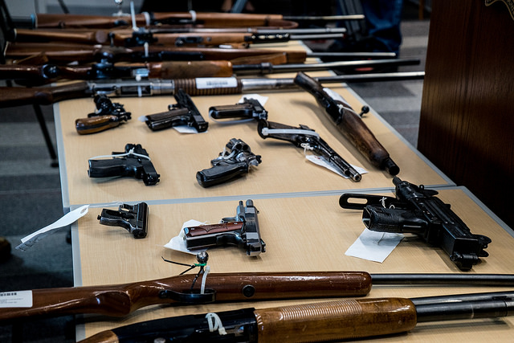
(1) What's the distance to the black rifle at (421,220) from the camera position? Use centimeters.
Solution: Roughly 145.9 cm.
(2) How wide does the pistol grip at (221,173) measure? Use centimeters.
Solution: The pistol grip at (221,173): about 3.6 cm.
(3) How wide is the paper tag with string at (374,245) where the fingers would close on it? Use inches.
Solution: 2.2 in, roughly.
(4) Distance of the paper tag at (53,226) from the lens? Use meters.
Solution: Around 1.483 m.
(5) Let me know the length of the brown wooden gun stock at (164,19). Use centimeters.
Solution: About 81.9 cm, I think.
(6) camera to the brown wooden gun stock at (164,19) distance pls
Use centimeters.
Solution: The brown wooden gun stock at (164,19) sits about 270.6 cm away.
